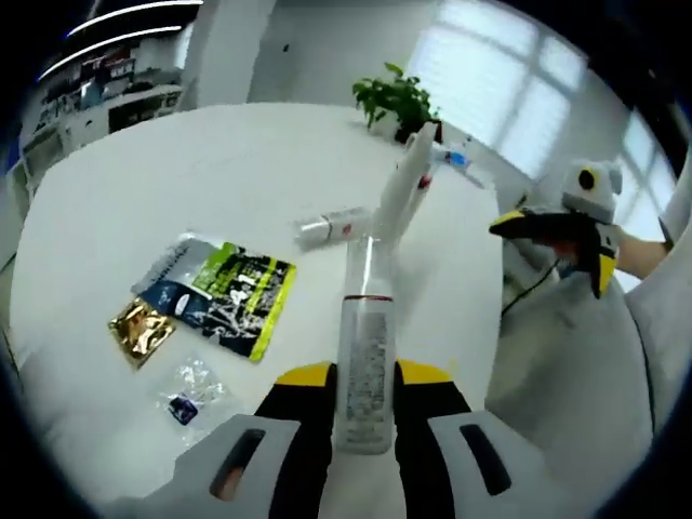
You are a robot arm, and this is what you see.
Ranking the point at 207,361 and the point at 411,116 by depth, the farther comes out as the point at 411,116.
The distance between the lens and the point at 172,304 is 17.0 cm.
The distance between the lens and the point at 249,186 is 34.8 cm.
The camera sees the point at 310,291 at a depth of 24.6 cm.
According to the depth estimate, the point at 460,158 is 101.1 cm from the camera.
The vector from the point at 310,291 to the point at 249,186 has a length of 22.7 cm.
